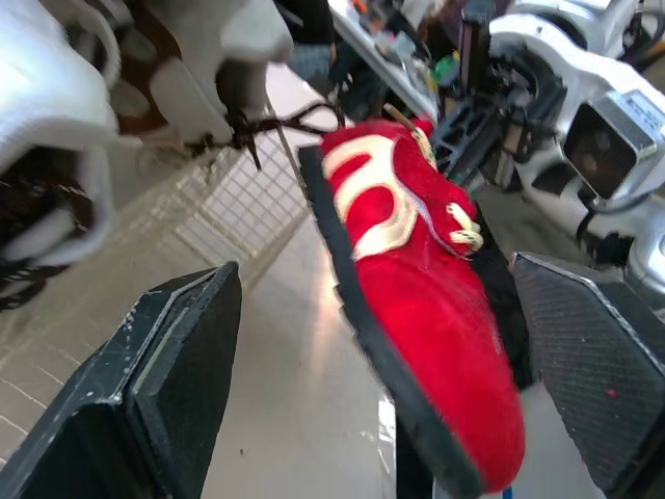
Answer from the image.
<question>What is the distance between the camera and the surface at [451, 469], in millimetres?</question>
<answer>110 millimetres.</answer>
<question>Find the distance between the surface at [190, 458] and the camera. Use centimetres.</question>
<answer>7 centimetres.</answer>
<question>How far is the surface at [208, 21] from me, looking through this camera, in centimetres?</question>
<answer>17 centimetres.</answer>
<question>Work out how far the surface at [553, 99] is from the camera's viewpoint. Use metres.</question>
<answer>0.20 metres.</answer>
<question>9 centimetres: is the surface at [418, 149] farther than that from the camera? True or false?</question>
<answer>True.</answer>
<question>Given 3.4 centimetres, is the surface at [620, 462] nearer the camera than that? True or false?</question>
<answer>False.</answer>
